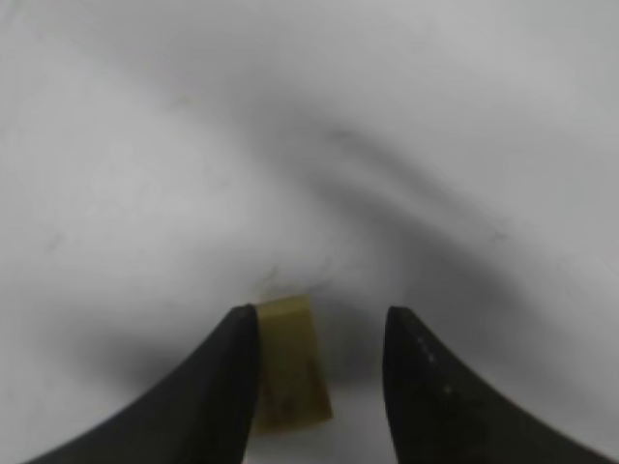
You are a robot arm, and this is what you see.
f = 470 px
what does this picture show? a small yellowish block sits on a pale surface between two dark gripper fingers.
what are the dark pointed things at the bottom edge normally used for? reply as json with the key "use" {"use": "gripping and picking up objects"}
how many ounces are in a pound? 16 ounces
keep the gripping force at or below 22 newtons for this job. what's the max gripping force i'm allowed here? the gripping force limit is 22 newtons.
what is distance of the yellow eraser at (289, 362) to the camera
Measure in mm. 124
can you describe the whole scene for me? it's a blurry close-up of a whitish-grey surface with soft shadows and some faint marks. near the bottom, a dull yellow block lies by the tips of two dark gripper fingers. nothing else clear is in view.
